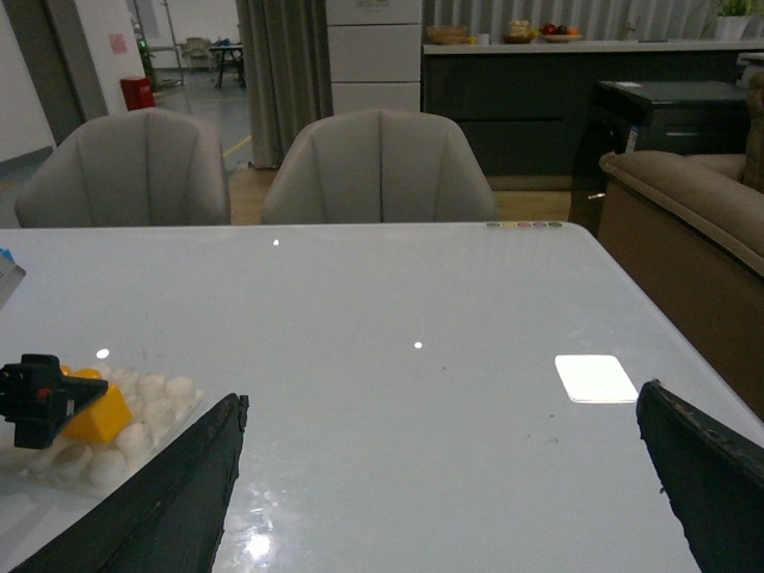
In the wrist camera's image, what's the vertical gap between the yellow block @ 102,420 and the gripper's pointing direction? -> 0.207 m down in the wrist view.
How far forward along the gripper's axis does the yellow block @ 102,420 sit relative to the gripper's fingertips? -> 0.197 m along the approach axis.
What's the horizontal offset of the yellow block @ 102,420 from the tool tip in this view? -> For the yellow block @ 102,420: 0.232 m to the left.
